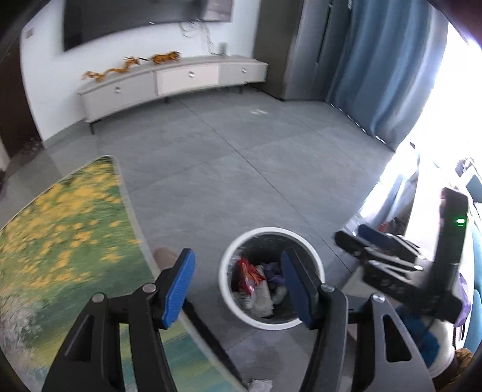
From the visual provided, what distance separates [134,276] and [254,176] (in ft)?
2.780

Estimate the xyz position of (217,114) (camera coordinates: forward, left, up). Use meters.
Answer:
(1.375, 0.172, 0.718)

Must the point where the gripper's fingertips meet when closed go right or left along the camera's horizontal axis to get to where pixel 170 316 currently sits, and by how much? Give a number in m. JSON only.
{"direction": "left", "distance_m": 0.029}

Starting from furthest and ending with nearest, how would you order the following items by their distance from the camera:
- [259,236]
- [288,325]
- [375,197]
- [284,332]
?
[375,197] → [284,332] → [259,236] → [288,325]

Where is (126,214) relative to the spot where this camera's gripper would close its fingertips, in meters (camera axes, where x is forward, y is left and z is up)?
(0.083, 0.148, 0.020)

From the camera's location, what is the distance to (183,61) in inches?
48.36

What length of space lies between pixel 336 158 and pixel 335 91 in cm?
141.7

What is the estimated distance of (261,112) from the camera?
1.489 metres

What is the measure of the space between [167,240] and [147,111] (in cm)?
127.2

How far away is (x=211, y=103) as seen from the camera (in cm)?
152.2

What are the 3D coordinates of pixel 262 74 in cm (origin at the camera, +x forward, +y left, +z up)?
(166.5, -26.8, 141.1)

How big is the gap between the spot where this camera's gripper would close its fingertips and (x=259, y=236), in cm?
33.1

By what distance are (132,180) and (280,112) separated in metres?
1.388

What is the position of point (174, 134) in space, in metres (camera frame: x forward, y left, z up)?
(1.142, 0.433, 0.466)

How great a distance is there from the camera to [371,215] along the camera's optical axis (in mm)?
910

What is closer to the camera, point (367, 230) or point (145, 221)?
point (367, 230)

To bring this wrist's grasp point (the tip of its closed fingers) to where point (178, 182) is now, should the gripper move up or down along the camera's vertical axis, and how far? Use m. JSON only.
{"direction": "up", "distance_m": 0.138}

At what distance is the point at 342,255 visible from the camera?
727 millimetres

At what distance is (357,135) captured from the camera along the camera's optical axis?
1578 millimetres

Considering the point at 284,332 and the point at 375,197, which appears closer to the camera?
the point at 284,332

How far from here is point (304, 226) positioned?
0.801m

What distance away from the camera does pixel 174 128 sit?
1.190 meters

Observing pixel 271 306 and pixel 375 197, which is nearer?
pixel 271 306

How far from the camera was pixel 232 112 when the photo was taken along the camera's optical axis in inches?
55.89

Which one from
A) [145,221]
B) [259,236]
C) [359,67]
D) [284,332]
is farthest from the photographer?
[359,67]

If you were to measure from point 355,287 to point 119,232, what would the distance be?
601 mm

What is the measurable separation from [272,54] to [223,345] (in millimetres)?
2311
